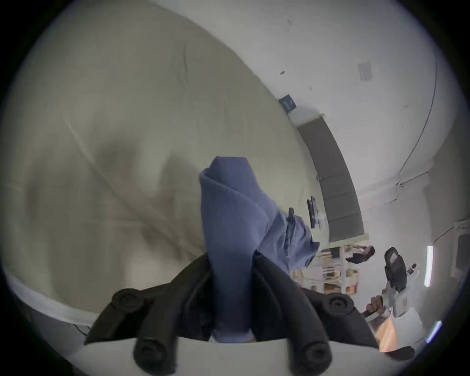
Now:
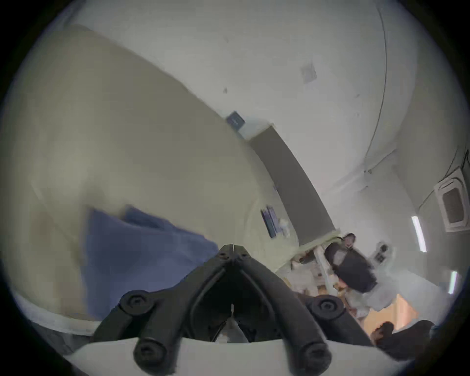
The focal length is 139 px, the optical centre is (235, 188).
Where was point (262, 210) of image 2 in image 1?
[308, 199]
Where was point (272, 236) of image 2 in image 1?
[312, 227]
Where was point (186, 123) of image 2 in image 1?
[252, 97]
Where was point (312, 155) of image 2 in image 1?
[352, 154]
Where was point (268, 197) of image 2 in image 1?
[312, 187]
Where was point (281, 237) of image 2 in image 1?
[318, 229]
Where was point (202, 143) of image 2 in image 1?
[266, 120]
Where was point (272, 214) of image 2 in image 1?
[314, 205]
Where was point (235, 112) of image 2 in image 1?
[288, 96]
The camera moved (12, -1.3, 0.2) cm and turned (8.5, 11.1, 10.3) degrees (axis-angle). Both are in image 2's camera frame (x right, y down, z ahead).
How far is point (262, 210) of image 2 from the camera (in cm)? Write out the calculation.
Same point in image 1: (308, 199)
Lens distortion: too large to triangulate
Depth ≈ 70.8 cm
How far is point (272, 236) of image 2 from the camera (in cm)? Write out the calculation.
Same point in image 1: (312, 227)
Lens distortion: too large to triangulate
Depth ≈ 64.9 cm
